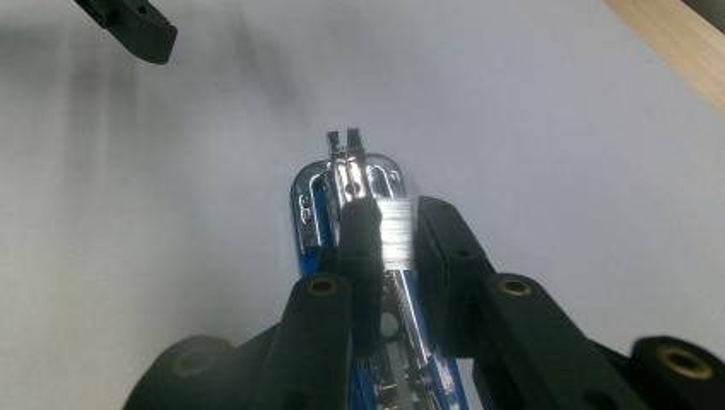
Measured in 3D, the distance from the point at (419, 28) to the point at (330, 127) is 11.5 cm.
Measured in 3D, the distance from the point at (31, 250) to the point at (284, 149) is 13.1 cm.
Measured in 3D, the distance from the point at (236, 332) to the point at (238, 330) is 0.1 cm.
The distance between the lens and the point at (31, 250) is 17.7 cm.
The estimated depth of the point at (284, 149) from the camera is 20.9 cm.
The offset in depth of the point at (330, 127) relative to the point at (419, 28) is -5.1 cm.
